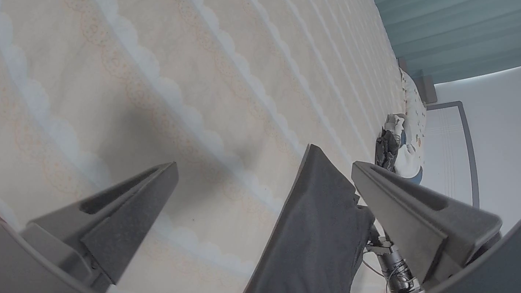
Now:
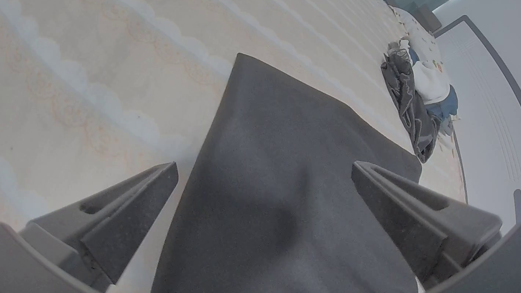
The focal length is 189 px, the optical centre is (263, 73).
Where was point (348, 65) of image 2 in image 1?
[358, 143]
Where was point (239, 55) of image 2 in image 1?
[313, 147]
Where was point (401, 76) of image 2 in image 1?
[388, 154]
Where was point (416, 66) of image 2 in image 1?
[401, 149]
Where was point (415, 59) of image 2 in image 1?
[403, 141]
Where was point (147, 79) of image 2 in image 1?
[271, 166]
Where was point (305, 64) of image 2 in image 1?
[338, 146]
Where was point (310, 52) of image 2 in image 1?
[342, 136]
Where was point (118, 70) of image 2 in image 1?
[258, 160]
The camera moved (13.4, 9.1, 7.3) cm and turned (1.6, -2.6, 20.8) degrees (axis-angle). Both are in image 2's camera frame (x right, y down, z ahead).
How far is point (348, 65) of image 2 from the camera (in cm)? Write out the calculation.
Same point in image 1: (358, 143)
Lens distortion: too large to triangulate
Estimated depth ~ 29.7 cm
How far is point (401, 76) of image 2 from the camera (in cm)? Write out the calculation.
Same point in image 1: (388, 154)
Lens distortion: too large to triangulate
Estimated depth ~ 36.3 cm
